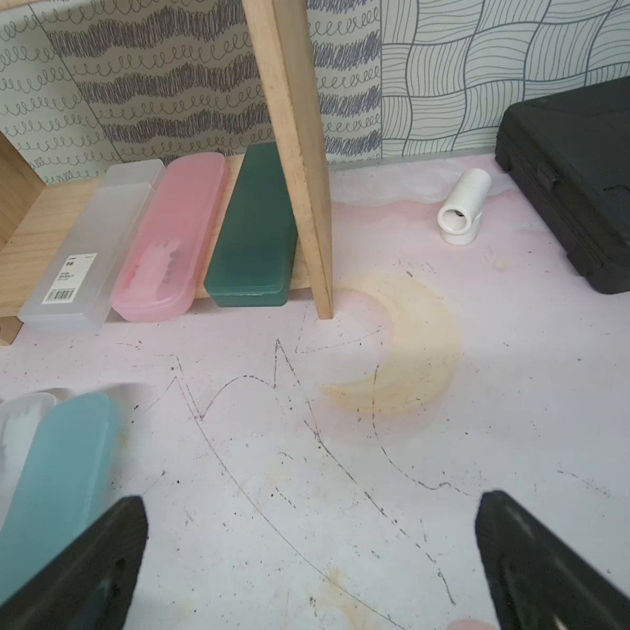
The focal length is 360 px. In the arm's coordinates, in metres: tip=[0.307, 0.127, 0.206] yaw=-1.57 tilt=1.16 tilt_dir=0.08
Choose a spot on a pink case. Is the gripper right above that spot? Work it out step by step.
Pink case: at (159, 275)
Where the gripper would land: (355, 580)
Offset right in the picture ≈ -0.155 m
Offset up in the picture ≈ 0.204 m
Picture right, in the arm's axes = (cos(yaw), sin(yaw)) = (cos(-1.57), sin(-1.57)) = (0.001, -1.000)
Picture up, in the arm's axes = (-sin(yaw), cos(yaw)) = (1.000, 0.001)
Move = offset right × picture right + offset up × picture up = -0.155 × (0.001, -1.000) + 0.204 × (1.000, 0.001) = (0.204, 0.155) m
New position = tip + move = (0.307, 0.127) + (0.204, 0.155) = (0.511, 0.282) m
Distance to move = √(0.204² + 0.155²) = 0.256 m
Lined up (within 0.02 m)? 0.256 ≥ 0.02, so no
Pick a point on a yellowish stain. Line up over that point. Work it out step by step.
Yellowish stain: at (413, 375)
Where the gripper would land: (355, 580)
Offset right in the picture ≈ 0.062 m
Offset up in the picture ≈ 0.140 m
Picture right, in the arm's axes = (cos(yaw), sin(yaw)) = (cos(-1.57), sin(-1.57)) = (0.001, -1.000)
Picture up, in the arm's axes = (-sin(yaw), cos(yaw)) = (1.000, 0.001)
Move = offset right × picture right + offset up × picture up = 0.062 × (0.001, -1.000) + 0.140 × (1.000, 0.001) = (0.140, -0.062) m
New position = tip + move = (0.307, 0.127) + (0.140, -0.062) = (0.447, 0.065) m
Distance to move = √(0.140² + (-0.062)²) = 0.153 m
Already lined up (within 0.02 m)? 0.153 ≥ 0.02, so no
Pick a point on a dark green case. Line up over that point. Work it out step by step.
Dark green case: at (254, 249)
Where the gripper would land: (355, 580)
Offset right in the picture ≈ -0.066 m
Offset up in the picture ≈ 0.215 m
Picture right, in the arm's axes = (cos(yaw), sin(yaw)) = (cos(-1.57), sin(-1.57)) = (0.001, -1.000)
Picture up, in the arm's axes = (-sin(yaw), cos(yaw)) = (1.000, 0.001)
Move = offset right × picture right + offset up × picture up = -0.066 × (0.001, -1.000) + 0.215 × (1.000, 0.001) = (0.215, 0.066) m
New position = tip + move = (0.307, 0.127) + (0.215, 0.066) = (0.522, 0.193) m
Distance to move = √(0.215² + 0.066²) = 0.225 m
Already lined up (within 0.02 m)? 0.225 ≥ 0.02, so no
